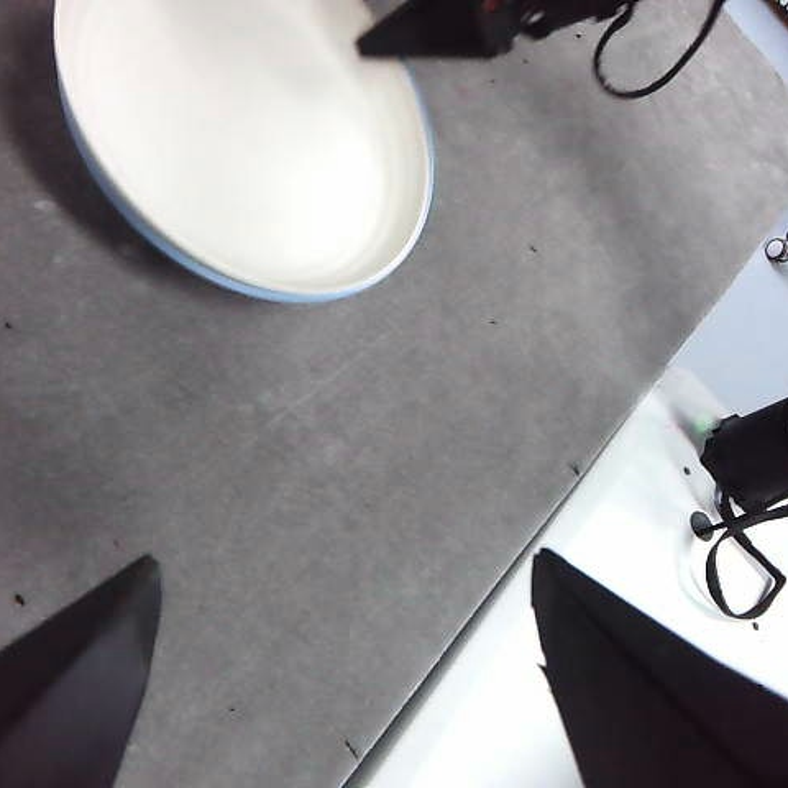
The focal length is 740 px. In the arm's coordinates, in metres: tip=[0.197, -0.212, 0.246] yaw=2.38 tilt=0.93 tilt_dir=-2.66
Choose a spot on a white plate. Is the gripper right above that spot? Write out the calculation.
White plate: pixel (265, 151)
Where the gripper would land: (133, 713)
Gap right in the picture ≈ 0.025 m
Gap up in the picture ≈ 0.284 m
Picture right, in the arm's axes = (cos(yaw), sin(yaw)) = (cos(2.38), sin(2.38)) = (-0.724, 0.690)
Picture up, in the arm's axes = (-sin(yaw), cos(yaw)) = (-0.690, -0.724)
Move = gap right × picture right + gap up × picture up = 0.025 × (-0.724, 0.690) + 0.284 × (-0.690, -0.724) = (-0.214, -0.188) m
New position = tip + move = (0.197, -0.212) + (-0.214, -0.188) = (-0.017, -0.400) m
Length of the move = √((-0.214)² + (-0.188)²) = 0.285 m
Lined up (within 0.02 m)? 0.285 ≥ 0.02, so no
